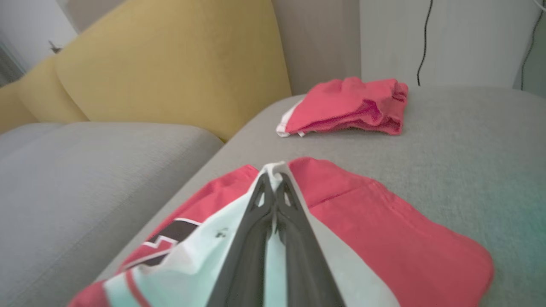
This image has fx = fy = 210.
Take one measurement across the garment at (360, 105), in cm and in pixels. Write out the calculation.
True size ~ 16.1 cm
Edges: (292, 107), (405, 105)
Apparent size = sqrt((405 - 292)**2 + (107 - 105)**2) = 113 px
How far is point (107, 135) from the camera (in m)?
0.622
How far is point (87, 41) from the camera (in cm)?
68.7
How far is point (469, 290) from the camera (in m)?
0.114
